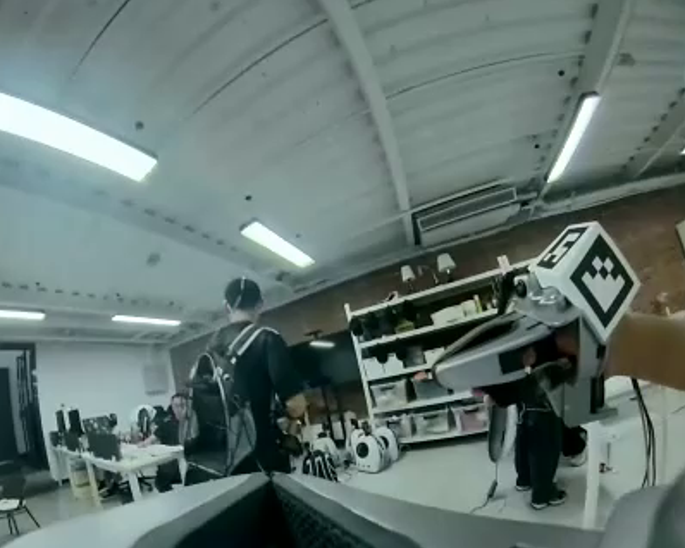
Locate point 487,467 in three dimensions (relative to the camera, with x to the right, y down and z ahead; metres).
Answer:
(1.493, 1.661, 1.981)

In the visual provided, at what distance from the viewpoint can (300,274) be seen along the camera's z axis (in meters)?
4.29

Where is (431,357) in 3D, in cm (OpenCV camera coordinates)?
(112.2, 97.2, 315.0)

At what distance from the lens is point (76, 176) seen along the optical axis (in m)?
1.34

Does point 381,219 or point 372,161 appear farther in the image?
point 381,219

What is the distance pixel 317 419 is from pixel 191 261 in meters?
3.02

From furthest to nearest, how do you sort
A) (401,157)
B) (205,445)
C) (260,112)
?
(401,157) → (260,112) → (205,445)

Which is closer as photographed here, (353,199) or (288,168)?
(288,168)

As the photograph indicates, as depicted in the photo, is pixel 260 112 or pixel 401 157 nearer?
pixel 260 112

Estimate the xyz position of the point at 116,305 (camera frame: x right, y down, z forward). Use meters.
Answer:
(-3.487, 0.318, 3.065)

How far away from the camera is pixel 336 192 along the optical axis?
2.86m

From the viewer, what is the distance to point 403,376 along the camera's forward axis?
3250 mm

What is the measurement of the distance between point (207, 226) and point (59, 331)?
145.14 inches

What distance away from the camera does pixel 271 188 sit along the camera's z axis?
8.080ft

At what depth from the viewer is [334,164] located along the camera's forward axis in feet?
8.09

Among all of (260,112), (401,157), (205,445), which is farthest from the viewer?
(401,157)

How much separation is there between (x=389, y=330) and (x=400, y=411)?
3.494ft

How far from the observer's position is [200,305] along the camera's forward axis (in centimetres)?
450.7

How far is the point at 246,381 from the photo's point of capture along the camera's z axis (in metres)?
0.89

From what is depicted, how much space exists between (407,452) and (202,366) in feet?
10.01

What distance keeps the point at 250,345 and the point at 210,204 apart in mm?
1896

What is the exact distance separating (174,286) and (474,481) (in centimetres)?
448.3

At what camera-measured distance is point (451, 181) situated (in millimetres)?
3168
